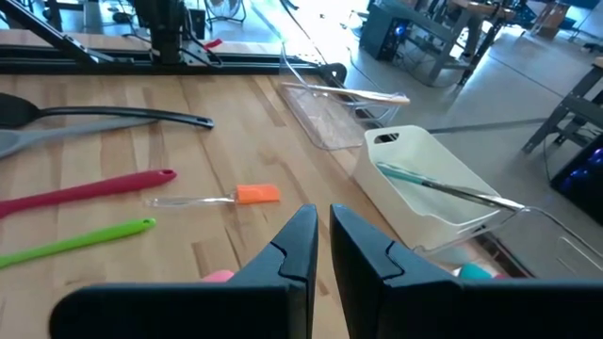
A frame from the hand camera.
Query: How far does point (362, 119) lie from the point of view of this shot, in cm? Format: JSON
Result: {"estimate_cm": 63.8}
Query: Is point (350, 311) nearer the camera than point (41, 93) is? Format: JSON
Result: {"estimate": true}
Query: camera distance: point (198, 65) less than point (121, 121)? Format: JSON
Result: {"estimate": false}
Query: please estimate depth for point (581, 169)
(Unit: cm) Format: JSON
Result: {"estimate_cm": 216.4}
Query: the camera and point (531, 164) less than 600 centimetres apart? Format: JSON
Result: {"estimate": true}
